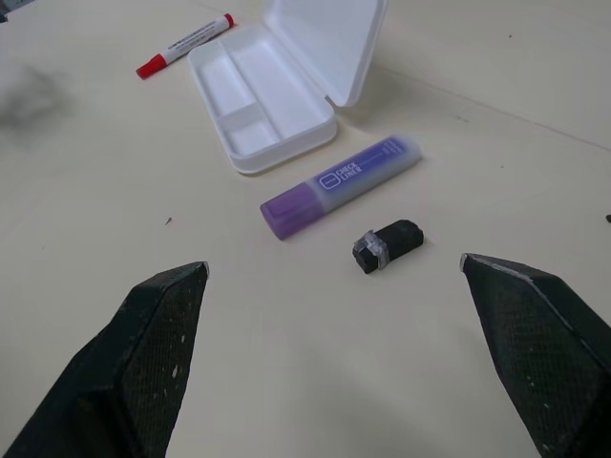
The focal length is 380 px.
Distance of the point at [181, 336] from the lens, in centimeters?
8.2
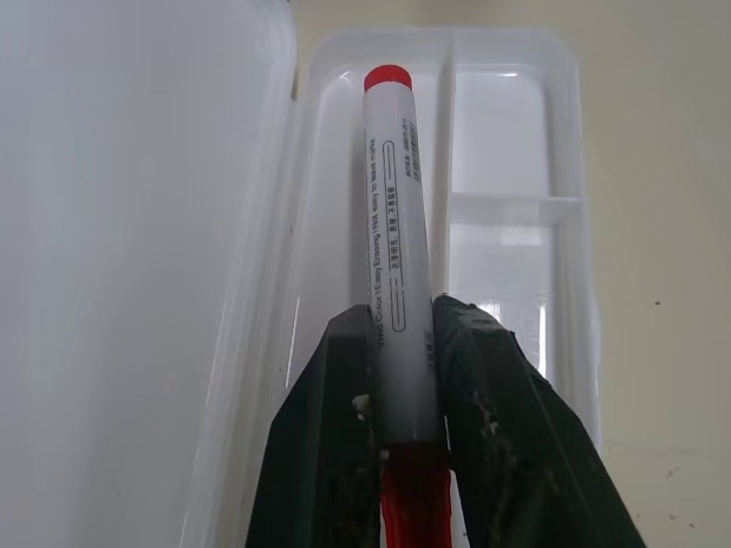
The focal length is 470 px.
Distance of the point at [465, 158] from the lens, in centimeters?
15.8
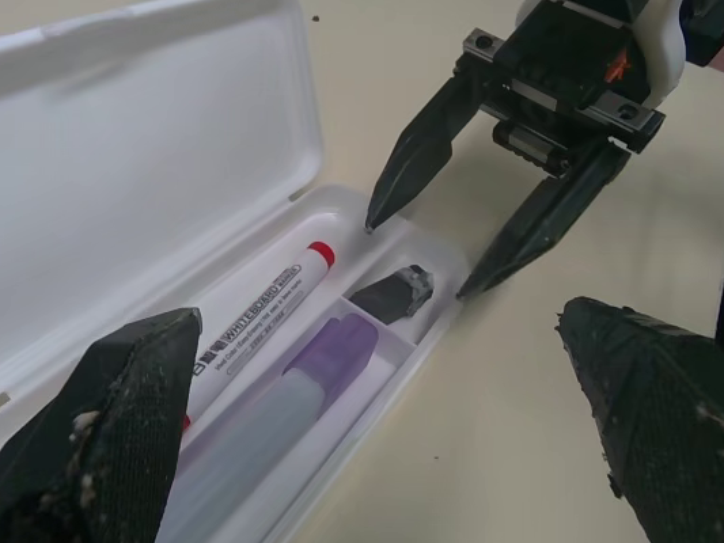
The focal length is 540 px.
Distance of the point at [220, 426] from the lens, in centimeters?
17.9
